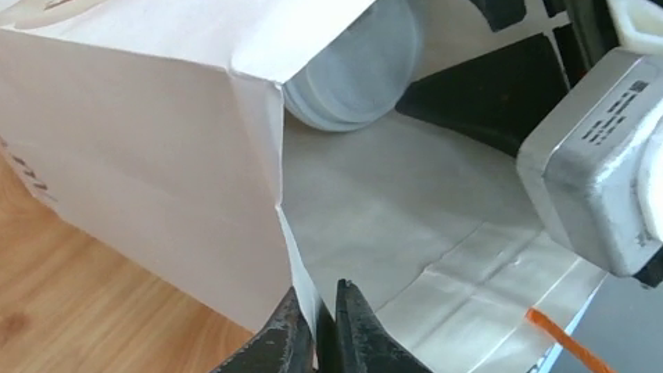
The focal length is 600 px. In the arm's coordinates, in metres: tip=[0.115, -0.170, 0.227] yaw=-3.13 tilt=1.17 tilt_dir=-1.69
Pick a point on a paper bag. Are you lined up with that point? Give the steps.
Paper bag: pixel (117, 45)
Where the gripper would land, going straight down: (212, 340)
Gap right in the picture ≈ -0.053 m
Gap up in the picture ≈ 0.047 m
Picture right, in the arm's axes = (cos(yaw), sin(yaw)) = (cos(-3.13), sin(-3.13)) = (-1.000, -0.012)
Picture up, in the arm's axes = (-sin(yaw), cos(yaw)) = (0.012, -1.000)
Move = gap right * picture right + gap up * picture up = -0.053 * (-1.000, -0.012) + 0.047 * (0.012, -1.000) = (0.054, -0.046) m
Target = tip + move = (0.115, -0.170) + (0.054, -0.046) = (0.169, -0.216) m
Length of the move = sqrt(0.054^2 + (-0.046)^2) = 0.071 m
Lined up (within 0.02 m)? 0.071 >= 0.02, so no
